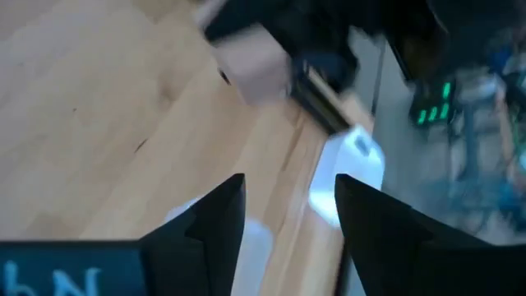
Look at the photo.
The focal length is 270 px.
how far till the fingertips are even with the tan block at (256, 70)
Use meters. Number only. 0.047
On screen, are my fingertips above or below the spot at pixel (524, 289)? Above
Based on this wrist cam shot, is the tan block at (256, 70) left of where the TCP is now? Yes
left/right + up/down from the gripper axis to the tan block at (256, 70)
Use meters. 0.014 to the left; 0.044 up
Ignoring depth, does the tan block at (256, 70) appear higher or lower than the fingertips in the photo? Higher
